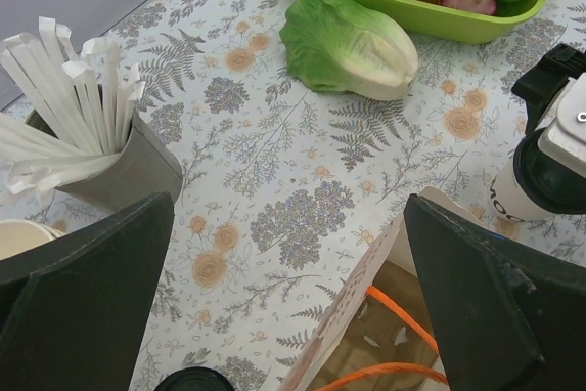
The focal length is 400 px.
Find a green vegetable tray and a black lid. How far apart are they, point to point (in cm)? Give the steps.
Green vegetable tray: at (421, 17), depth ≈ 52.1 cm
Black lid: at (206, 377), depth ≈ 40.5 cm
Difference across the image ≈ 47.9 cm
Depth difference = 52.1 − 40.5 = 11.6 cm
Total distance = √(difference across the image² + depth difference²) = √(47.9² + 11.6²) = 49.3 cm
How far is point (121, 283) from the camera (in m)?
0.107
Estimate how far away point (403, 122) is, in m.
0.526
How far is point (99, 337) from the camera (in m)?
0.095
